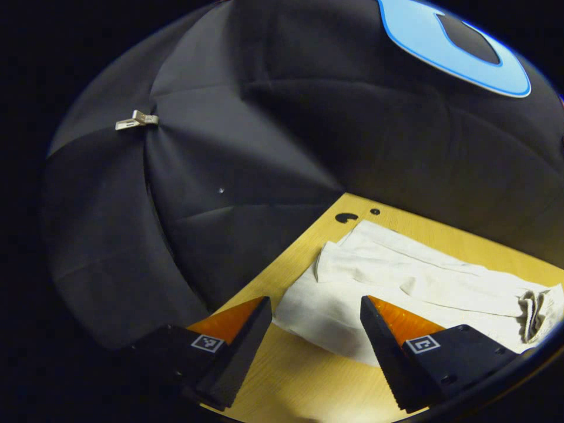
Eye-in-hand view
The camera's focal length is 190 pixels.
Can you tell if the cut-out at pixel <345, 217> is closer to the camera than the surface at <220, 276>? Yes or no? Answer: yes
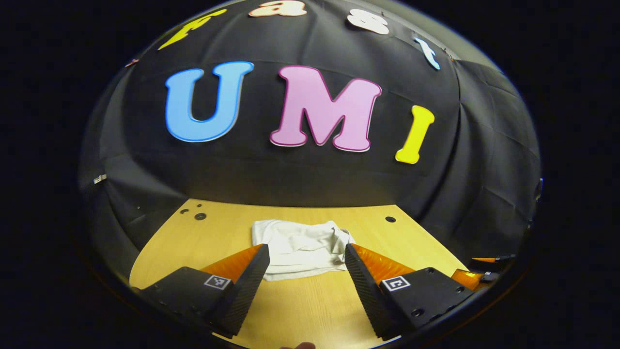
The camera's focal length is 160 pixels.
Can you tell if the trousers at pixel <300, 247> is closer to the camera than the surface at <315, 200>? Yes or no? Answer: yes
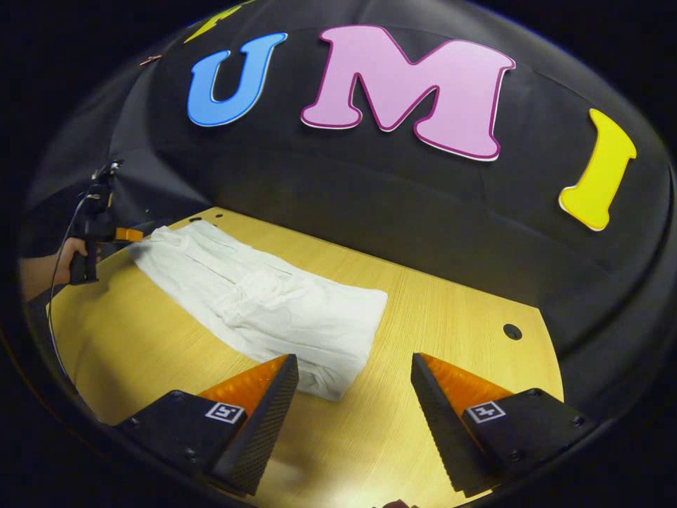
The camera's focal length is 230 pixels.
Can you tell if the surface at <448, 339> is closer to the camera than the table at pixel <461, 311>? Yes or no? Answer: yes
